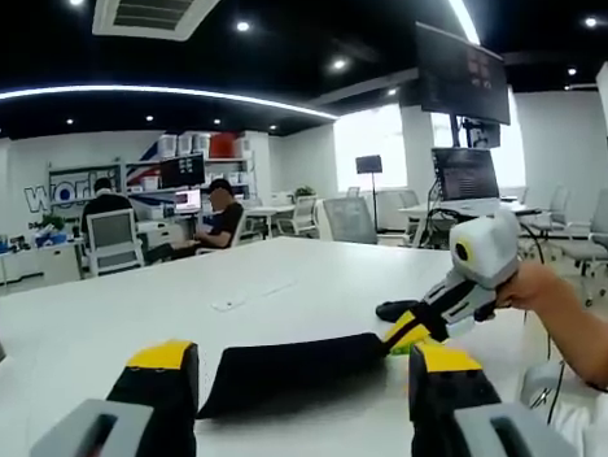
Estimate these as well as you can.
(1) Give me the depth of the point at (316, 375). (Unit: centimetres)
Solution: 33.2 cm
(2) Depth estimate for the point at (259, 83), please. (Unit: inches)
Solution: 152.8 in
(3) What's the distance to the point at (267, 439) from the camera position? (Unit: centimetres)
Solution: 22.4 cm
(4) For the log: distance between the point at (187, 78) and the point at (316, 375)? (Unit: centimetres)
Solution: 412.6 cm
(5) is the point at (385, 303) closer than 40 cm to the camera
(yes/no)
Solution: no
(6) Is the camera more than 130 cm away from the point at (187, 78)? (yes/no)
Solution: yes
